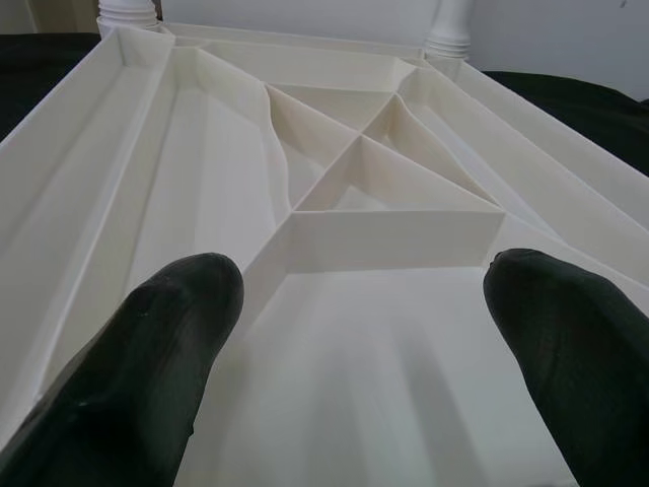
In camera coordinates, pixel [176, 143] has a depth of 258 mm.
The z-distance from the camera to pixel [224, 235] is 196 mm.
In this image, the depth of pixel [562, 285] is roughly 76 mm.
